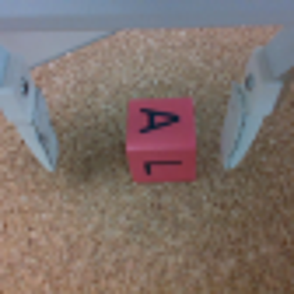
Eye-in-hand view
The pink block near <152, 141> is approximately 33mm in width.
